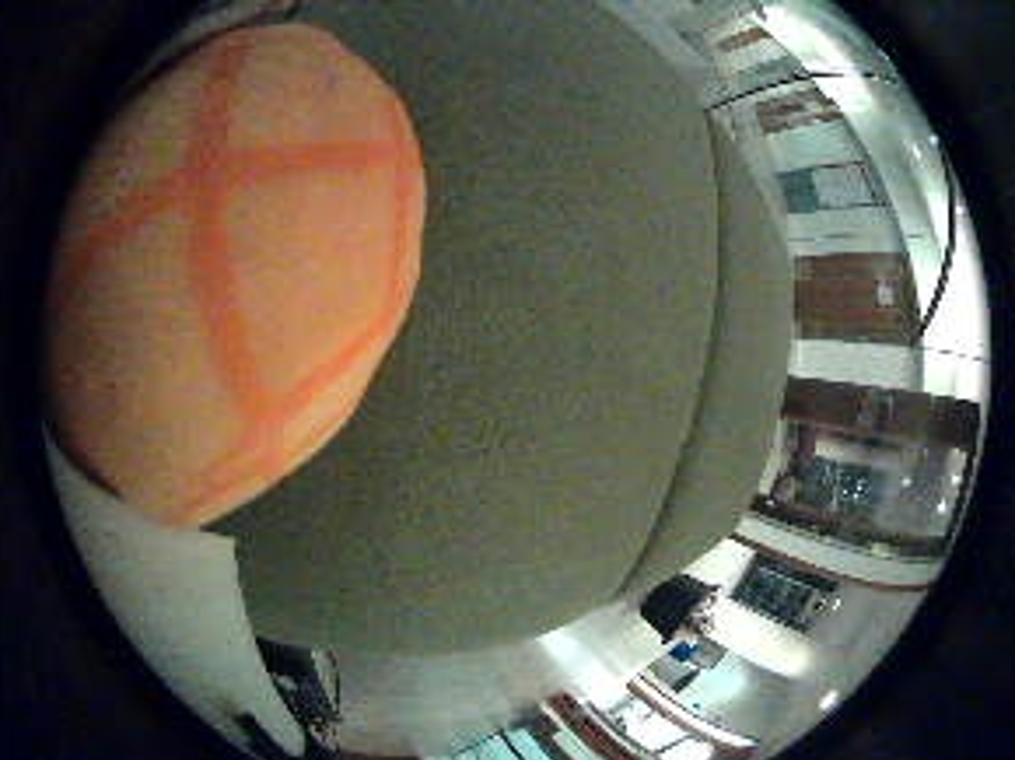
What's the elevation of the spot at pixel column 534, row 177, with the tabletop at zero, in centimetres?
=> 0.0 centimetres
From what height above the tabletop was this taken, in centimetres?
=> 10.8 centimetres
